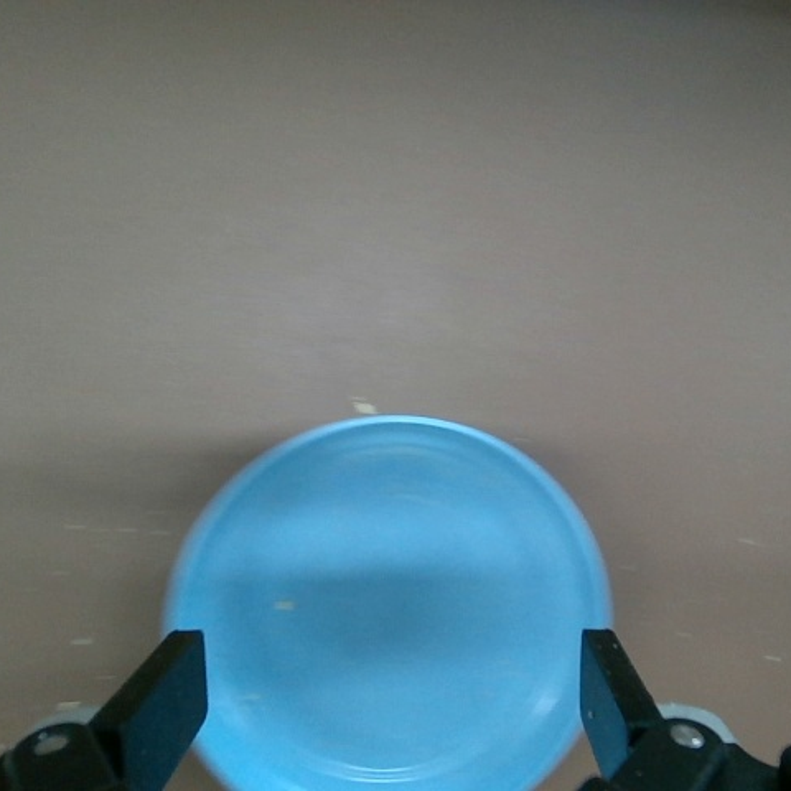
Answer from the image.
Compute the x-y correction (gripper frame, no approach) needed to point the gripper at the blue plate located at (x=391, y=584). left 1.2 cm, down 3.9 cm
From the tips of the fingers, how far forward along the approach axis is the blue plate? 14.3 cm
